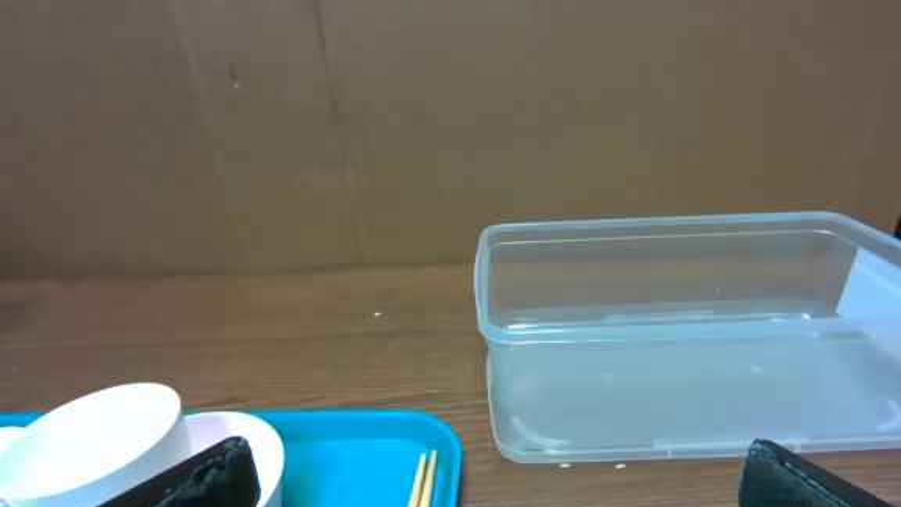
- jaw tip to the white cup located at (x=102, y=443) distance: 24.3 cm
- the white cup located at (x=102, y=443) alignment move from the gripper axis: left by 19.0 cm / down by 10.1 cm
